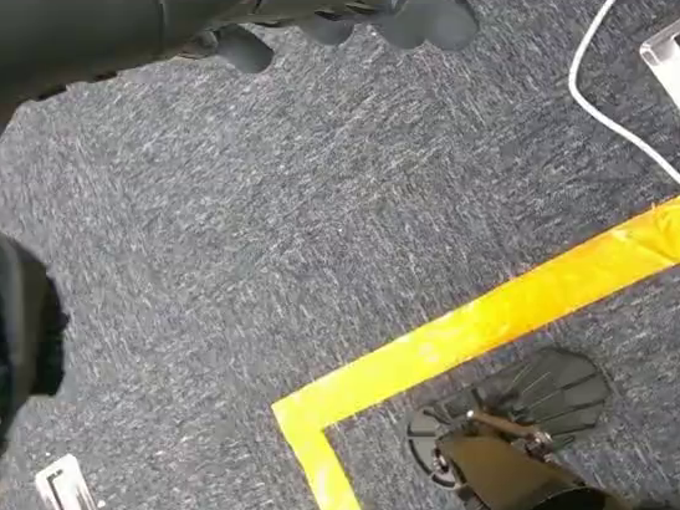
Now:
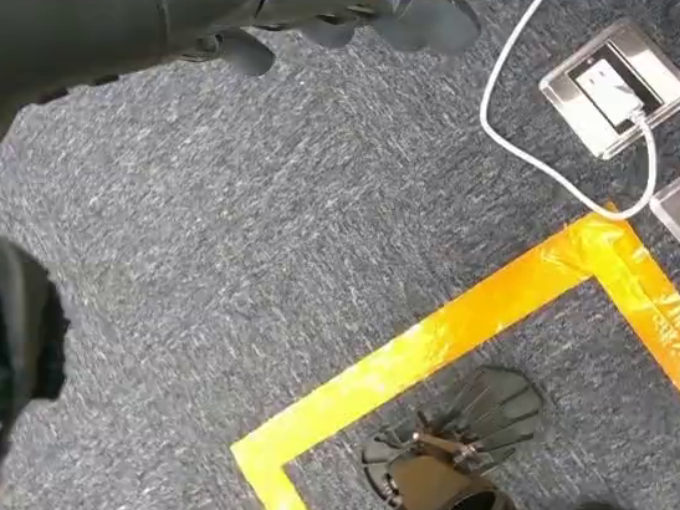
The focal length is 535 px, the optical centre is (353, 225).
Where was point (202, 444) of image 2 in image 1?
[242, 400]
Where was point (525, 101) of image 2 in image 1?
[621, 66]
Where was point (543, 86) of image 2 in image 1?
[644, 50]
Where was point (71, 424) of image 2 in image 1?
[113, 367]
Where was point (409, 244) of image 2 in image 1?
[477, 213]
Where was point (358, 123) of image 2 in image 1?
[432, 81]
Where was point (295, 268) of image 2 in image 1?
[351, 229]
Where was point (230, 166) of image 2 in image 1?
[290, 118]
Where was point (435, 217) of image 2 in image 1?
[508, 186]
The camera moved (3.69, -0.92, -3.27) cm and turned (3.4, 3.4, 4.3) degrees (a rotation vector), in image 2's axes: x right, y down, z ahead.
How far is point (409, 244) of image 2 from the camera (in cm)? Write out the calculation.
In image 1: (477, 213)
Lens distortion: small
Without the rotation = (477, 213) rotated by (-3.4, -3.4, -4.3) degrees = (444, 237)
Disparity in x = 444 - 409 = 35 px
Pixels from centre = 444 - 353 = 91 px
Depth = (focal length * move right - pixels from centre * move ahead) / disparity = (535 * 3.69 - 91 * (-3.27)) / 35 = (1974.15 - (-297.57)) / 35 = 2271.72 / 35 = 64.9 cm
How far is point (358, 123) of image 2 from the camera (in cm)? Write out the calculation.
In image 1: (432, 81)
Lens distortion: small
Without the rotation = (432, 81) rotated by (-3.4, -3.4, -4.3) degrees = (389, 111)
Disparity in x = 389 - 358 = 31 px
Pixels from centre = 389 - 353 = 36 px
Depth = (focal length * move right - pixels from centre * move ahead) / disparity = (535 * 3.69 - 36 * (-3.27)) / 31 = (1974.15 - (-117.72)) / 31 = 2091.87 / 31 = 67.5 cm
